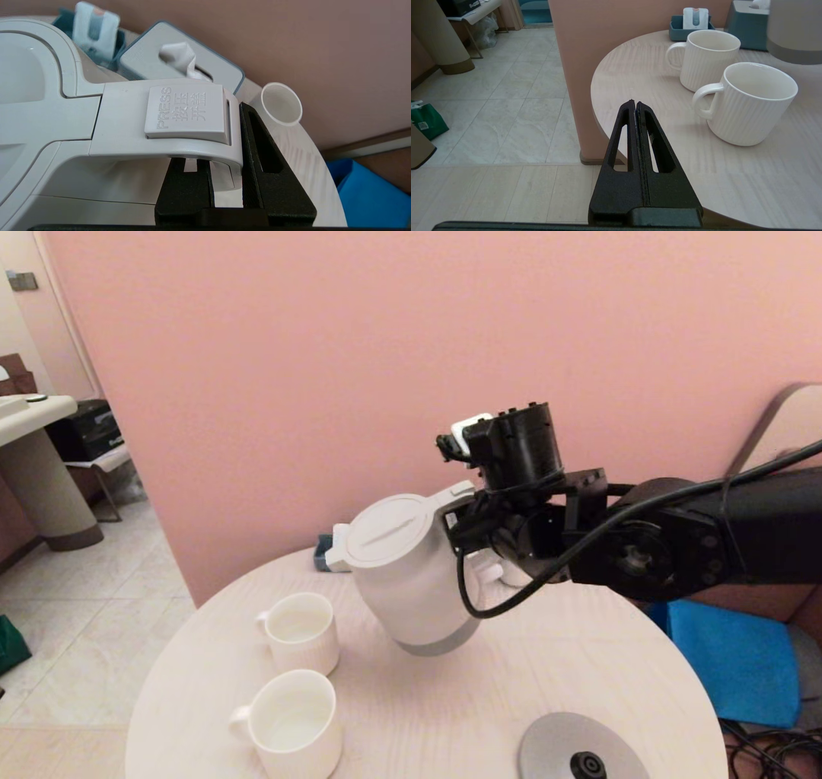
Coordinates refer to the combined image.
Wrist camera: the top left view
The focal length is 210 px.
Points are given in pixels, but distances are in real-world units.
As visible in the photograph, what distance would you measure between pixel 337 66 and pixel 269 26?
16.7 centimetres

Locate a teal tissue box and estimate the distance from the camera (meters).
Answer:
[143, 56], 0.300 meters

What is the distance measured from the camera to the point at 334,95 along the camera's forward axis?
481 mm

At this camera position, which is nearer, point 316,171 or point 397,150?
point 316,171

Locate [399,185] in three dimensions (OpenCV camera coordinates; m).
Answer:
(0.595, 0.212, 0.631)

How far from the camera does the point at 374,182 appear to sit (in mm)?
617

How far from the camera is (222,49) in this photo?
1.413 ft

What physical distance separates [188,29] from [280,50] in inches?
7.30

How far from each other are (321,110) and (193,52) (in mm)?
401

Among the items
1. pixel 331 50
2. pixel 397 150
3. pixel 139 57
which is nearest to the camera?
pixel 139 57

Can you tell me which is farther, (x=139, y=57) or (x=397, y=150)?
(x=397, y=150)

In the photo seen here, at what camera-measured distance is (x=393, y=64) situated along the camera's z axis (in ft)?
1.241

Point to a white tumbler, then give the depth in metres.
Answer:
(282,102), 0.349 metres

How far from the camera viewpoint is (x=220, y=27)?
0.387 meters

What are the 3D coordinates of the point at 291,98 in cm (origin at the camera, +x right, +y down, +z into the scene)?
(14.0, -3.0, 34.0)

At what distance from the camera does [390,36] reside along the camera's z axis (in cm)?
33.6

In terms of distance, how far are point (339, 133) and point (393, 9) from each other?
15.77 inches

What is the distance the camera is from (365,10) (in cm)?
31.0

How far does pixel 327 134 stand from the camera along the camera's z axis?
25.15 inches
